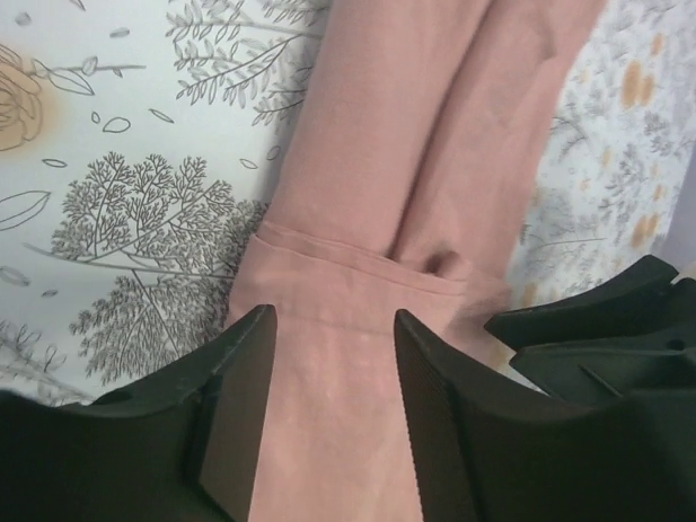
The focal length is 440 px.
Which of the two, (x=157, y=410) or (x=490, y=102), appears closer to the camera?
(x=157, y=410)

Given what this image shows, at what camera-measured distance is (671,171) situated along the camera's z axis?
52.3 cm

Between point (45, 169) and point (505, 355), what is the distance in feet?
1.032

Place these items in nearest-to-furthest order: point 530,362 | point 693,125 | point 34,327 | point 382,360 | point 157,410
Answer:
point 157,410
point 34,327
point 382,360
point 530,362
point 693,125

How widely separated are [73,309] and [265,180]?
0.084m

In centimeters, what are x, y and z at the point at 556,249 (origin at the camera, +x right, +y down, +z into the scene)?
(17.4, -0.9, 37.2)

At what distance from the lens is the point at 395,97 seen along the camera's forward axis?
188mm

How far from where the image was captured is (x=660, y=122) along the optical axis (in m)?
0.460

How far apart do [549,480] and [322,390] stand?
153 mm

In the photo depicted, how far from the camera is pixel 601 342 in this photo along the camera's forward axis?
0.783 ft

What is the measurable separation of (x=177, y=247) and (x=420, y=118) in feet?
0.400

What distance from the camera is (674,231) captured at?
1.957 feet

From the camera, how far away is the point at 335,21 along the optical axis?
17.3cm

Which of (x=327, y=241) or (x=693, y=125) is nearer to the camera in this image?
(x=327, y=241)

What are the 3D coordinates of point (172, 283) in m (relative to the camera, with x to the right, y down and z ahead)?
(-0.066, 0.009, 0.165)

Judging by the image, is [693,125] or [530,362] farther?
[693,125]

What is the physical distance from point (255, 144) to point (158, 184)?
1.61 inches

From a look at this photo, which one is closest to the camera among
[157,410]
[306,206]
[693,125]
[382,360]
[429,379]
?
[157,410]

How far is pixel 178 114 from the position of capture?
0.152m

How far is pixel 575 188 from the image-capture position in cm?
36.8

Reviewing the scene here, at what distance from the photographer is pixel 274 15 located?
0.545 ft

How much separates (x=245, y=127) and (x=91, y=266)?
7.5 centimetres

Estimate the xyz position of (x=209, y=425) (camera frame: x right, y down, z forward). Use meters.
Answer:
(-0.024, 0.029, 0.076)
